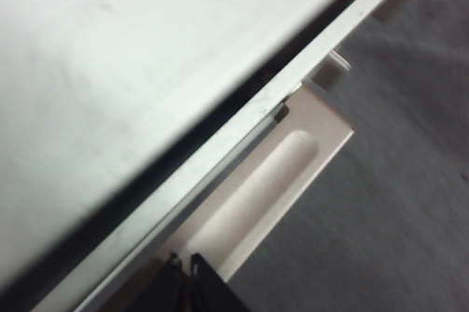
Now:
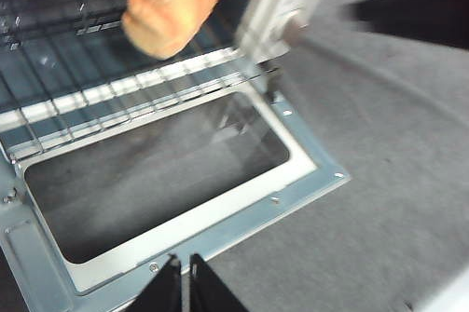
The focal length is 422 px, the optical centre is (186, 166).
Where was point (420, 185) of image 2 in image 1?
out of view
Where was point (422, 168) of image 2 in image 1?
out of view
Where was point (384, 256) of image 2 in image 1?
out of view
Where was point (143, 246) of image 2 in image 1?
out of view
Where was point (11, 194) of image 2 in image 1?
out of view
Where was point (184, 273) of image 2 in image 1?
on the gripper
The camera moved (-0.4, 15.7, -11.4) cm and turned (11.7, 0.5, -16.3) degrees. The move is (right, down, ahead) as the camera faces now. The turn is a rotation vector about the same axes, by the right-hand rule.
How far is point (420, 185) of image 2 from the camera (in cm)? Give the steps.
In image 1: out of view, so can't triangulate
Estimated depth ≈ 47.1 cm
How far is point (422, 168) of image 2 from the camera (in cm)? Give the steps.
In image 1: out of view, so can't triangulate
Estimated depth ≈ 48.5 cm
